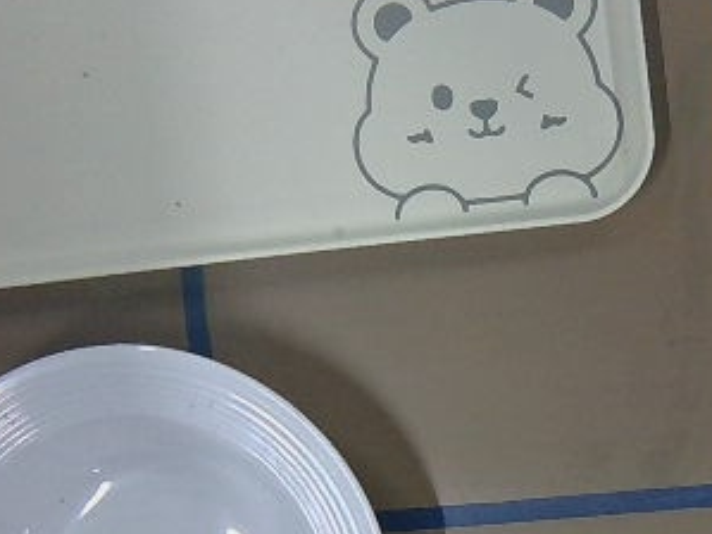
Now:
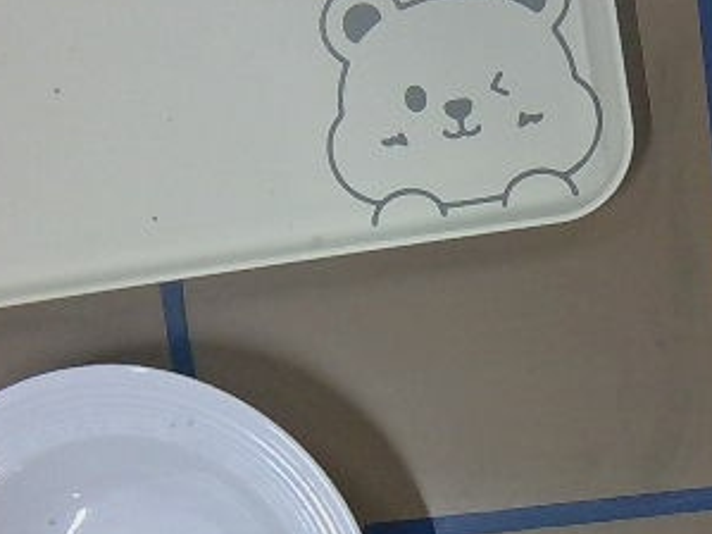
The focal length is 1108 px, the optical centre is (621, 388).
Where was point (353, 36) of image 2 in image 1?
[384, 34]
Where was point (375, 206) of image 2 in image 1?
[397, 200]
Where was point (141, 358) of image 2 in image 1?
[160, 340]
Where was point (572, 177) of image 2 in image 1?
[592, 180]
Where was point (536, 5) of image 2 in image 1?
[563, 13]
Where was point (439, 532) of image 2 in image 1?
[448, 521]
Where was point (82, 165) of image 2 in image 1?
[108, 149]
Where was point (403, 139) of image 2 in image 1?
[428, 136]
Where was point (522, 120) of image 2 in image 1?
[546, 122]
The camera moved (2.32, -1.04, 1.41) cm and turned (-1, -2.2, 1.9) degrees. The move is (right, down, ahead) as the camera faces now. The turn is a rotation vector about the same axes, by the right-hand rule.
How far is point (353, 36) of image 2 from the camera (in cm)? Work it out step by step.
In image 1: (384, 34)
Lens distortion: small
With the camera's turn undone = (384, 34) rotated by (1, 2.2, -1.9) degrees = (415, 23)
Disparity in x = 415 - 353 = 62 px
Pixels from centre = 415 - 621 = -206 px
Depth = (focal length * move right - pixels from centre * move ahead) / disparity = (1108 * 2.32 - (-206) * 1.41) / 62 = (2570.56 - (-290.46)) / 62 = 2861.02 / 62 = 46.1 cm
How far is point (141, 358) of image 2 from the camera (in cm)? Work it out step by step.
In image 1: (160, 340)
Lens distortion: small
With the camera's turn undone = (160, 340) rotated by (1, 2.2, -1.9) degrees = (207, 336)
Disparity in x = 207 - 141 = 66 px
Pixels from centre = 207 - 621 = -414 px
Depth = (focal length * move right - pixels from centre * move ahead) / disparity = (1108 * 2.32 - (-414) * 1.41) / 66 = (2570.56 - (-583.74)) / 66 = 3154.3 / 66 = 47.8 cm
